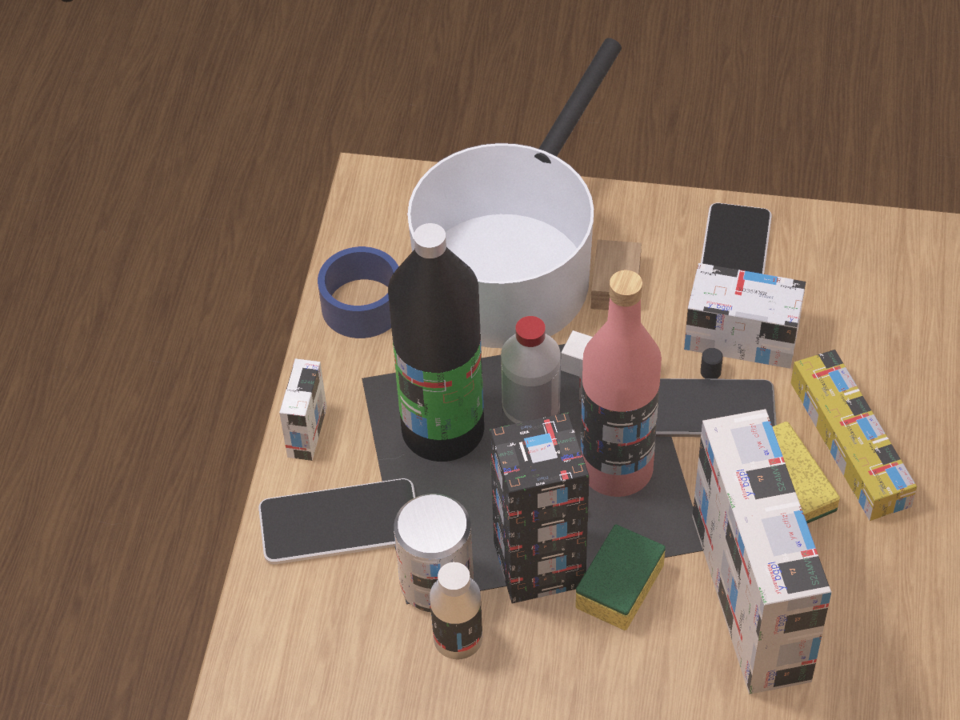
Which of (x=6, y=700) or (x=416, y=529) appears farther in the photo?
(x=6, y=700)

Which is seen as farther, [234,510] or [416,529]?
[234,510]

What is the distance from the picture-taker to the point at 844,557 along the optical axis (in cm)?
203.2

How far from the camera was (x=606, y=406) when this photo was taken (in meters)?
1.961

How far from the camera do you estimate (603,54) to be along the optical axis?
227.3 centimetres

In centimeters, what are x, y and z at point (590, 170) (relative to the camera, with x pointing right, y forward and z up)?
(18.6, 338.5, 31.8)

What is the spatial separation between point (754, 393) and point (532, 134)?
4.503 ft

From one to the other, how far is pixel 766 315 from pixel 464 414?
0.341m

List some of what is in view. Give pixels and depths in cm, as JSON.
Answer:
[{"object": "pot", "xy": [518, 219], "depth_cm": 231.0}]

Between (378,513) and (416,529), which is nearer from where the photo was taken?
(416,529)

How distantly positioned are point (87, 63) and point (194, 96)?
21.5cm

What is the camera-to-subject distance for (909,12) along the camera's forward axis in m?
3.595

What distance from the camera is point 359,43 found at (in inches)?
141.03

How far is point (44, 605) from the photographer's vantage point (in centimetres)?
290.2

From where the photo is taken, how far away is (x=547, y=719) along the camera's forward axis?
1931 mm

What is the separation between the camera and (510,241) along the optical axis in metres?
2.290

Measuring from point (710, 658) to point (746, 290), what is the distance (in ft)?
1.354

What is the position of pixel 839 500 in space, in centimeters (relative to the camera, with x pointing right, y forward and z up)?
(36.9, 207.3, -14.4)
